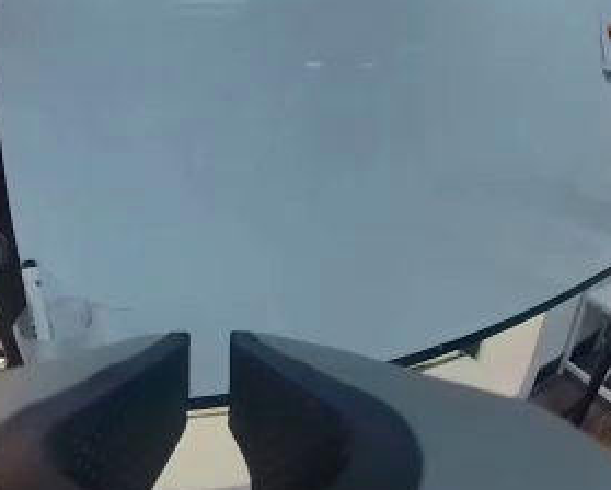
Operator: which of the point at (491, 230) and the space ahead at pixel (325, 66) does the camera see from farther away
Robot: the point at (491, 230)
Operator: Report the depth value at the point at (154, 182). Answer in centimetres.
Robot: around 26.5 centimetres
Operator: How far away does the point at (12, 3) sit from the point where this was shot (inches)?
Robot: around 6.3 inches
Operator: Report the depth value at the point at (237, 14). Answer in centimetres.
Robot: around 24.2 centimetres
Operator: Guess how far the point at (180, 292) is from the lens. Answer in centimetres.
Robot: around 30.9 centimetres
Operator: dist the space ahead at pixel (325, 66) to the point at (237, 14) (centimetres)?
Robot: around 9.6 centimetres
